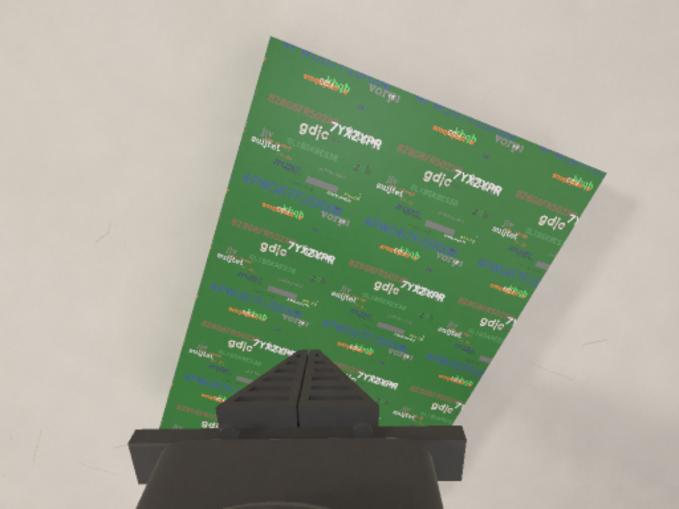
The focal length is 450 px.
How far does the book @ (370, 243) sit from the spot at pixel (650, 194)? Approx. 14.7 cm.
Distance from camera to the book @ (370, 243): does it exceed 50 cm? No.
Give me the depth of the spot at pixel (619, 37). Approx. 20.1 cm.
I need to know: is the spot at pixel (288, 334) nearer the camera than the spot at pixel (324, 93) is? No.
How much distance lies between the spot at pixel (288, 334) and the spot at pixel (85, 23), point to point? Approx. 16.9 cm.
At what distance from the camera does the spot at pixel (275, 353) appear? Approx. 23.1 cm.
From this vantage point, how far off is the spot at pixel (650, 194)? Approx. 22.8 cm.
